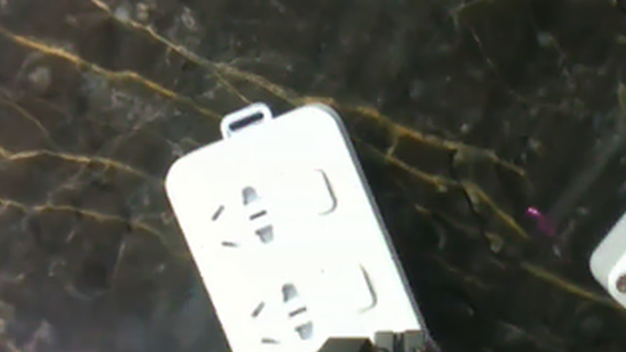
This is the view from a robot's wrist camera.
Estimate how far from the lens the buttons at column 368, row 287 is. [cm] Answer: 36.3cm.
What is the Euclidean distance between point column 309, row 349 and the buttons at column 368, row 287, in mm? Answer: 34mm.
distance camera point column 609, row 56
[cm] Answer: 36.9cm.
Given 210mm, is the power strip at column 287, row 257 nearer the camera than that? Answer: Nope.
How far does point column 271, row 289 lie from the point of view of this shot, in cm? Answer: 36.6cm.
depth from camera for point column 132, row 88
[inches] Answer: 15.4in.
